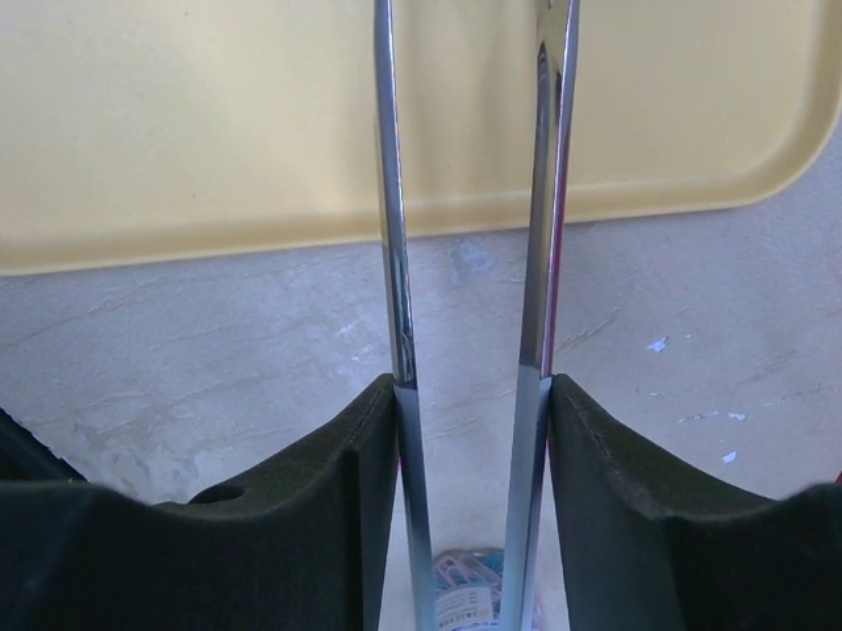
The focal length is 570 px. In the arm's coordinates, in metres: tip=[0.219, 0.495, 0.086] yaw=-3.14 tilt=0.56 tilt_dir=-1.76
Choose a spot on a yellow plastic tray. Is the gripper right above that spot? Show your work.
Yellow plastic tray: pixel (142, 130)
Where the gripper would land: (453, 302)
Offset right in the picture ≈ -0.098 m
Offset up in the picture ≈ 0.062 m
Picture right, in the arm's axes = (cos(yaw), sin(yaw)) = (cos(-3.14), sin(-3.14)) = (-1.000, -0.002)
Picture up, in the arm's axes = (-sin(yaw), cos(yaw)) = (0.002, -1.000)
Move = offset right × picture right + offset up × picture up = -0.098 × (-1.000, -0.002) + 0.062 × (0.002, -1.000) = (0.098, -0.062) m
Goal = tip + move = (0.219, 0.495) + (0.098, -0.062) = (0.317, 0.433) m
Length of the move = √(0.098² + (-0.062)²) = 0.116 m
Lined up (within 0.02 m)? 0.116 ≥ 0.02, so no
